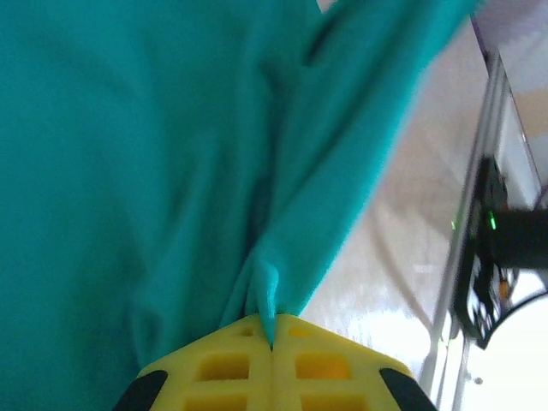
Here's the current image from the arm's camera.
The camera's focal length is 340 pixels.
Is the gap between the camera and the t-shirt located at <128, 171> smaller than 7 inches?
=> yes
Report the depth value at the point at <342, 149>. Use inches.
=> roughly 5 inches
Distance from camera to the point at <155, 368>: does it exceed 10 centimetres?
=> no
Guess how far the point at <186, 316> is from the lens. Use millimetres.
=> roughly 104 millimetres
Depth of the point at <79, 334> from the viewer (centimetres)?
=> roughly 9 centimetres
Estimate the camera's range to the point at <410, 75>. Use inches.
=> roughly 6 inches
